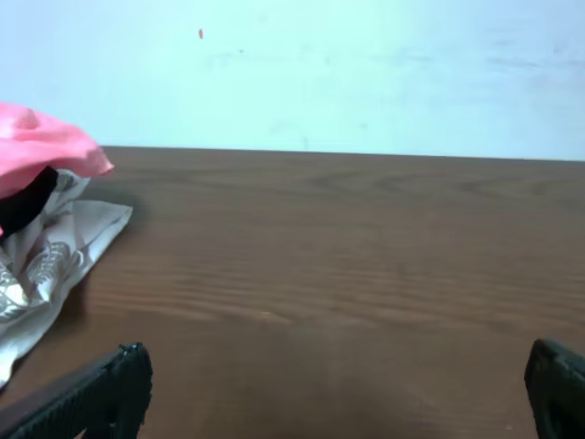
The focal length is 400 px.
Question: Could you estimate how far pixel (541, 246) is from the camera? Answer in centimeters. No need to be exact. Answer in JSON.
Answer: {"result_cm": 39}

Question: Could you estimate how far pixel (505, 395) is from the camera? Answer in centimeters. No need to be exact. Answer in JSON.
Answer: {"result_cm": 26}

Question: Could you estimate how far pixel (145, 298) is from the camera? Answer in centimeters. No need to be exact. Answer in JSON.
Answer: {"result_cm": 36}

